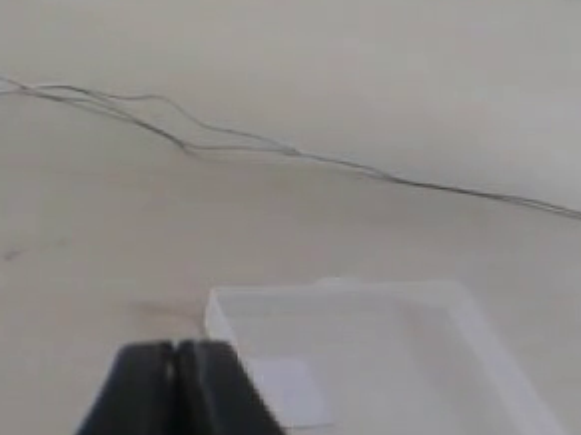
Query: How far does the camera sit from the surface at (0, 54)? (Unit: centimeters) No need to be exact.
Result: Maybe 49 centimeters.
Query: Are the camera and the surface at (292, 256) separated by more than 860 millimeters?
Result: No.
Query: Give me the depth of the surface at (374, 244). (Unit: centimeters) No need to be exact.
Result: 45 centimeters.
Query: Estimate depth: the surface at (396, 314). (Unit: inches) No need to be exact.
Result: 16 inches or so.
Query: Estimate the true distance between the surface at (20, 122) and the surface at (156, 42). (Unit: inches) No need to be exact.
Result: 5 inches
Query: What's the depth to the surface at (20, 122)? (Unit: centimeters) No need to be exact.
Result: Approximately 45 centimeters.
